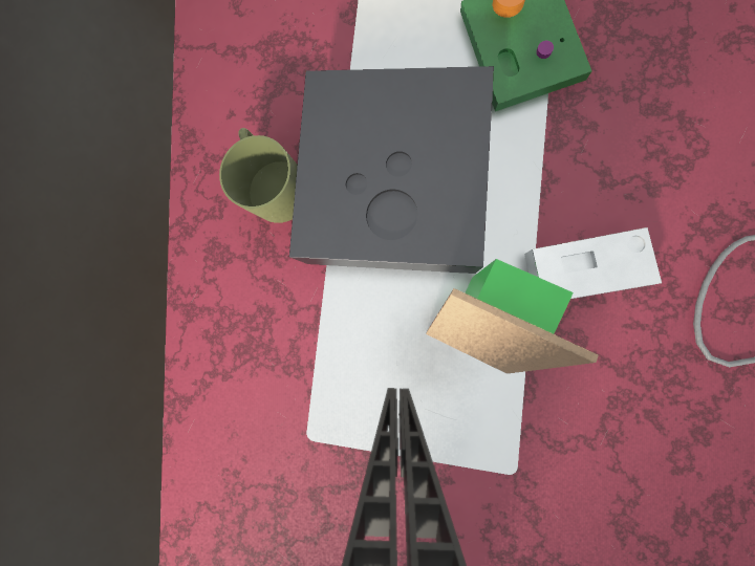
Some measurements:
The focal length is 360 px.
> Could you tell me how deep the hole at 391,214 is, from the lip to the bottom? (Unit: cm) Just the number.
0.6
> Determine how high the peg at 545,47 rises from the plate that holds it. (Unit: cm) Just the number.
0.7
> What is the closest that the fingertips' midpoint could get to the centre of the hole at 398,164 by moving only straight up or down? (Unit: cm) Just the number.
19.2
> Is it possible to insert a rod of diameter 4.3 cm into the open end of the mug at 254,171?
yep
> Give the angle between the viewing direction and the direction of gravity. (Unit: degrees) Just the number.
9
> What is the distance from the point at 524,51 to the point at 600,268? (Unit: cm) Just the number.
26.6
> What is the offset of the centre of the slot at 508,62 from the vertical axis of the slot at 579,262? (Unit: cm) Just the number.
24.7
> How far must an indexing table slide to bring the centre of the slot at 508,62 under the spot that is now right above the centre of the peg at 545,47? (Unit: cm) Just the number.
4.1
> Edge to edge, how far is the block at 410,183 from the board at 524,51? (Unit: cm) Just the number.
0.7
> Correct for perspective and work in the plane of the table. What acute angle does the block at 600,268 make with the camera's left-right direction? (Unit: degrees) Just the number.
10
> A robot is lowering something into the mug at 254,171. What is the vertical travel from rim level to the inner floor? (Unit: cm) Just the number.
6.3
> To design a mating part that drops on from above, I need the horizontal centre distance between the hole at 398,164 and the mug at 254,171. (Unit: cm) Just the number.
16.0
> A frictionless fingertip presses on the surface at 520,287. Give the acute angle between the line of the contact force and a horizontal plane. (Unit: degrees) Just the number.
90
